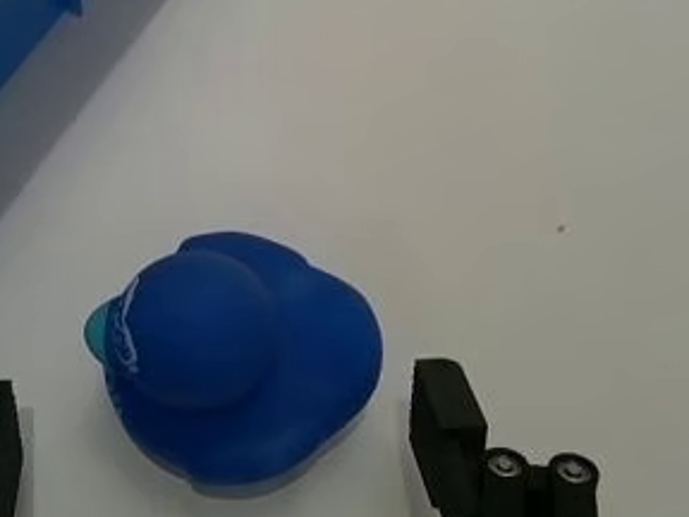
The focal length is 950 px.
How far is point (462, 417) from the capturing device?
0.544ft

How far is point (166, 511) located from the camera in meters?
0.180

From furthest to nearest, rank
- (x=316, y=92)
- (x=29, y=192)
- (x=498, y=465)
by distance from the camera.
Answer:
(x=316, y=92) > (x=29, y=192) > (x=498, y=465)

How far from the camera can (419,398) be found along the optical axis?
0.576 feet

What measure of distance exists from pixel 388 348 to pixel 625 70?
0.311 ft

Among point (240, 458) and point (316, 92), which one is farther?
point (316, 92)

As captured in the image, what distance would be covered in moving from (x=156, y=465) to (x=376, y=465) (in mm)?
43

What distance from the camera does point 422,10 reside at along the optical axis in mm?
231

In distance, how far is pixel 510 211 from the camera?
0.218 m

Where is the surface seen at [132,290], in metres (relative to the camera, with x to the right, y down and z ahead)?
(-0.035, 0.005, 0.155)

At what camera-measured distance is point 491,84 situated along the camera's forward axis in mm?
228

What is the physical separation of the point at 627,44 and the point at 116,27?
12.5 centimetres

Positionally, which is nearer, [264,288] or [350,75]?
[264,288]

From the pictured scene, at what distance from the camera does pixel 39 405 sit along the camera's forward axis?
17.9cm

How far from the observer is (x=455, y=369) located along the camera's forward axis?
0.585 ft

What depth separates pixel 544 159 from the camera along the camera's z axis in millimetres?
224

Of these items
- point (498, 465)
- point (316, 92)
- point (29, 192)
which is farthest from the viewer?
point (316, 92)

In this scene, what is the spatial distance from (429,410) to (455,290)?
4.4 centimetres

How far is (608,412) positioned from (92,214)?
0.374ft

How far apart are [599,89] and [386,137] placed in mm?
56

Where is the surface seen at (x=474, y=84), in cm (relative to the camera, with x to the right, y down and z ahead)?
(3.0, -4.1, 22.7)

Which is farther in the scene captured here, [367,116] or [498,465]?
[367,116]

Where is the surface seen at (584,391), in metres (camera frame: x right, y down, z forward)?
(0.048, 0.027, 0.208)
